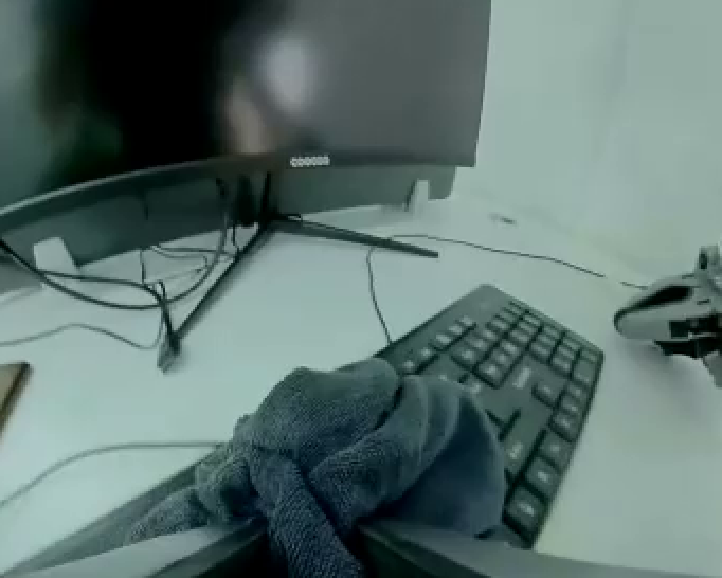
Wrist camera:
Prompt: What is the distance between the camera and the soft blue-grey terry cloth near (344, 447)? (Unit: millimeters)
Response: 102

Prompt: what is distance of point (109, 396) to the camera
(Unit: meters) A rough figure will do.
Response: 0.16

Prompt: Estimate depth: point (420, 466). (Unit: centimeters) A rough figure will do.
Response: 10

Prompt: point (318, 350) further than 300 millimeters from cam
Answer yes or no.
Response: No.

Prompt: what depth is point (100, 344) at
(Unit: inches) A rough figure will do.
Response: 8

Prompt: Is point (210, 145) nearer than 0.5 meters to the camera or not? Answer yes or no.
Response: Yes.

